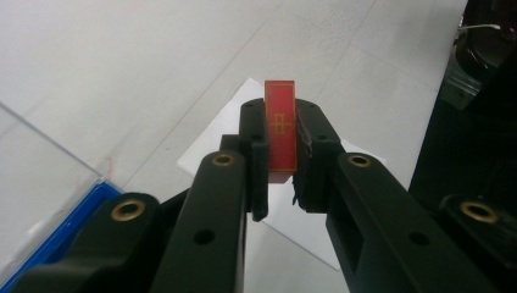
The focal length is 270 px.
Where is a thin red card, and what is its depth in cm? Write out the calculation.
Location: (281, 132)
Edges: (279, 80), (281, 182)
Size in the image = sqrt((281 - 279)**2 + (182 - 80)**2) = 102 px
Real size ~ 4.1 cm
Depth = focal length * real size / size in the image = 270 * 4.1 / 102 = 10.9 cm
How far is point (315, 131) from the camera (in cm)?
8.9
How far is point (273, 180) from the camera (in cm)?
11.0
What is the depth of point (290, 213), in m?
0.21
